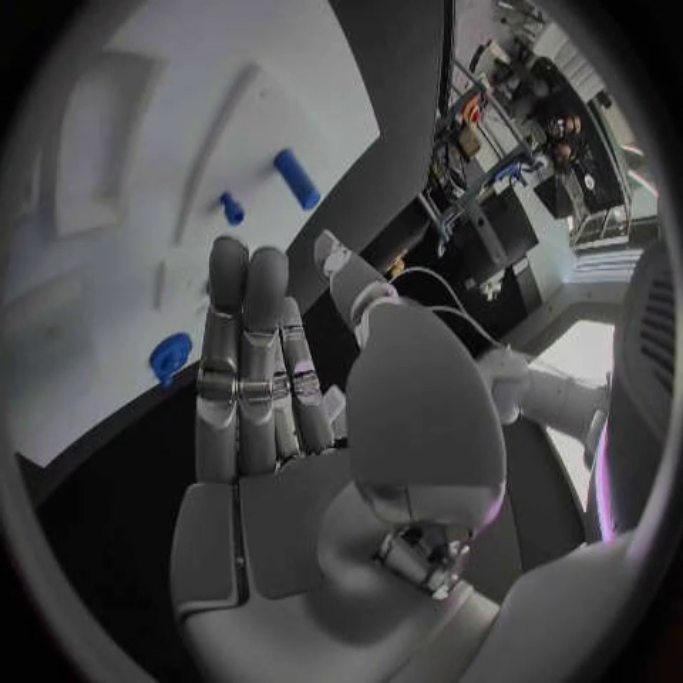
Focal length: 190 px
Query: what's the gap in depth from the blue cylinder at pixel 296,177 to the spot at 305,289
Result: Looks like 15.5 inches.
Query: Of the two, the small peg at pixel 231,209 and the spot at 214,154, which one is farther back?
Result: That would be the small peg at pixel 231,209.
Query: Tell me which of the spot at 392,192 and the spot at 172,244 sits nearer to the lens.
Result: The spot at 172,244 is nearer.
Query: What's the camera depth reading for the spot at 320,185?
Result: 7.3 inches from the camera.
